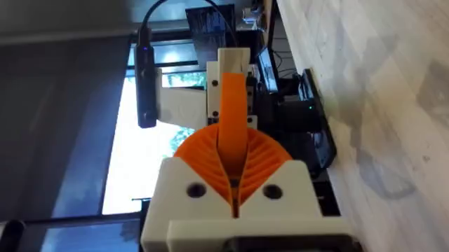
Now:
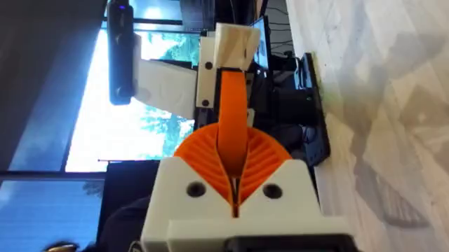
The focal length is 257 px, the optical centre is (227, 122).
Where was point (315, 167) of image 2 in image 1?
[327, 168]
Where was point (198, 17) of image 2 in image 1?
[212, 55]
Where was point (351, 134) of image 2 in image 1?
[349, 130]
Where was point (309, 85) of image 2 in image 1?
[311, 96]
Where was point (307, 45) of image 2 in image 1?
[306, 63]
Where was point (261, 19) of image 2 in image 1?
[265, 49]
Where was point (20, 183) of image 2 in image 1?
[63, 230]
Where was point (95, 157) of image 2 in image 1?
[129, 197]
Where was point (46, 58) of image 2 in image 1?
[80, 110]
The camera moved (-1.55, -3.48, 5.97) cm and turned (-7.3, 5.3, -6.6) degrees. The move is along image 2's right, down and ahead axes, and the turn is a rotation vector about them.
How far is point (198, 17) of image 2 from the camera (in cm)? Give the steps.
Same point in image 1: (212, 55)
Lens distortion: small
Without the rotation = (212, 55) rotated by (7.3, -5.3, 6.6) degrees = (197, 15)
Parallax in y = 15 - 17 = -2 px, too small to triangulate
Estimated depth ≈ 205.3 cm
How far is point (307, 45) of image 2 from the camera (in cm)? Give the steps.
Same point in image 1: (306, 63)
Lens distortion: small
Without the rotation = (306, 63) rotated by (7.3, -5.3, 6.6) degrees = (291, 38)
Parallax in x = 291 - 307 = -16 px
Pixels from centre = 291 - 227 = 64 px
Depth = (focal length * move right - pixels from centre * move ahead) / parallax = (257 * (-1.55) - 64 * 5.97) / (-16) = (-398.35 - 382.08) / (-16) = -780.43 / (-16) = 48.8 cm
